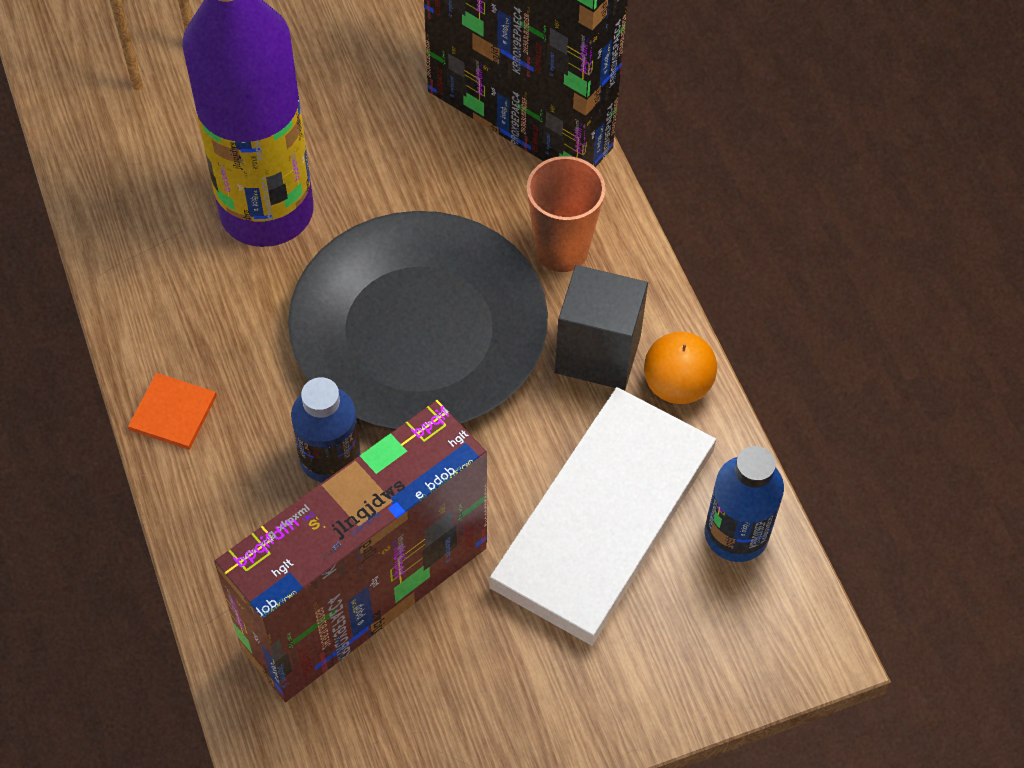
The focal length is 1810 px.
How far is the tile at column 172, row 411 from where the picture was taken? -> 1.56 m.
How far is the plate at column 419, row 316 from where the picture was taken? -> 1.62 m.
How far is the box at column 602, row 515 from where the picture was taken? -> 1.50 m.
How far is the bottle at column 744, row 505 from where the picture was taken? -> 1.42 m.
